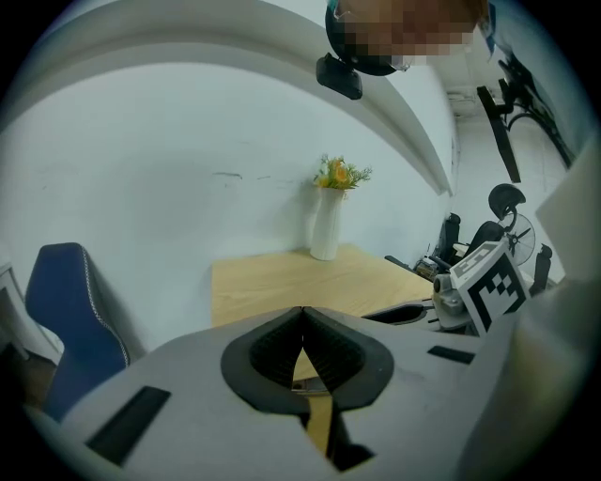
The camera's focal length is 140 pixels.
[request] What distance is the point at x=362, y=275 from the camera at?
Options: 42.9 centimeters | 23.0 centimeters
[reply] 42.9 centimeters
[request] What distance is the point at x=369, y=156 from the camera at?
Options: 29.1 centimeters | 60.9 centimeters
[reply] 60.9 centimeters
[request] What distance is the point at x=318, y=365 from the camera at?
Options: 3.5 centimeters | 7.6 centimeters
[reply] 7.6 centimeters
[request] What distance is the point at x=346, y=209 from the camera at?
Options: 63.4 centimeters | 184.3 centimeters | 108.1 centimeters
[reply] 63.4 centimeters
